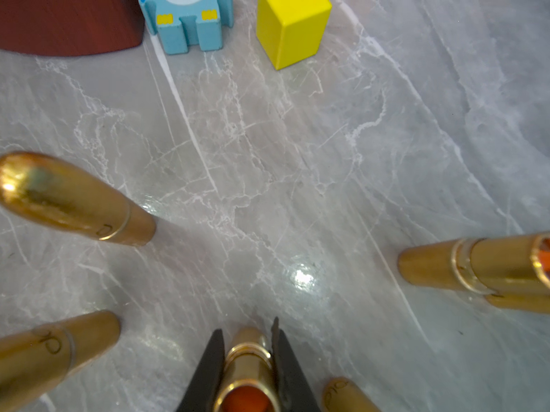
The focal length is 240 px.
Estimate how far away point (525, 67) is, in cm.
15.3
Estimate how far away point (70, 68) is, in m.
0.146
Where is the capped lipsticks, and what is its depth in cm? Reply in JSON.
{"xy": [19, 363], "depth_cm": 6.2}
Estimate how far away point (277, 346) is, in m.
0.084
